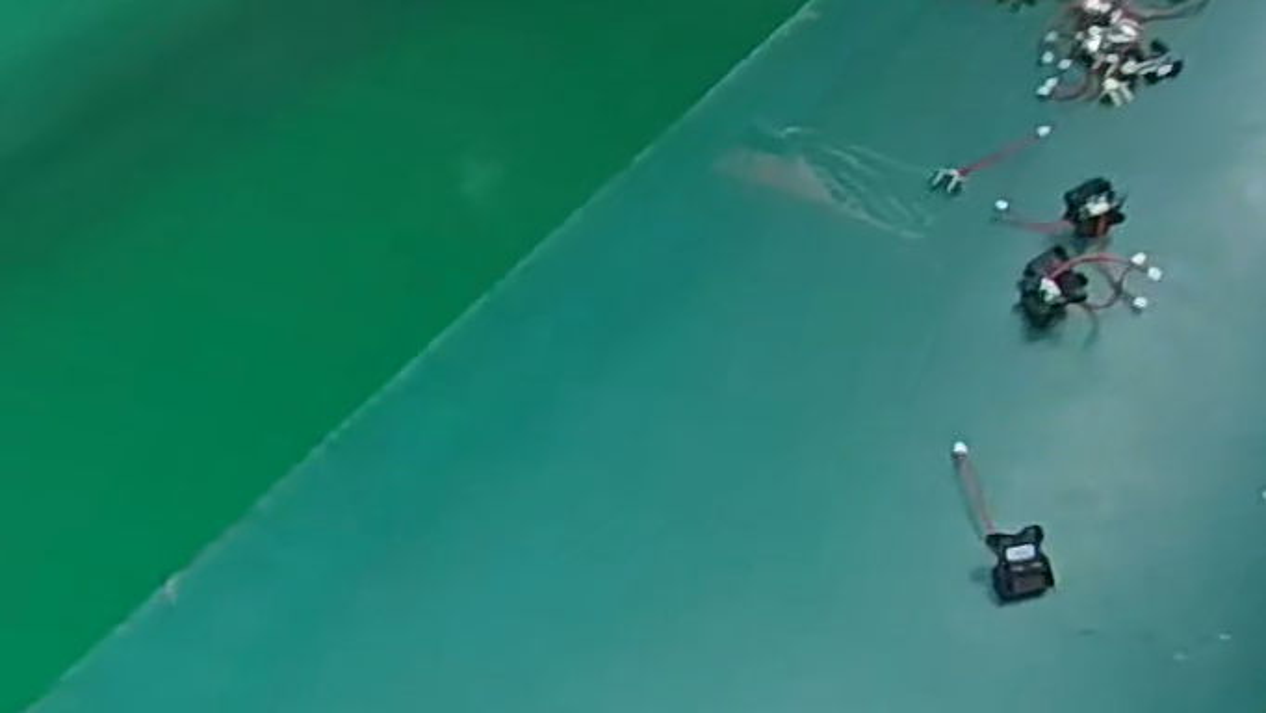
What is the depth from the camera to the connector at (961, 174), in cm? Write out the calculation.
Opposite edges: (927, 185), (1052, 130)
True size parallel to the image plane: about 6.6 cm
Size in pixels = sqrt((1052 - 927)^2 + (185 - 130)^2) = 137 px
Focal length: about 1190 px
Distance from the camera = focal length * true size / size in pixels = 1190 * 6.6 / 137 = 57.3 cm
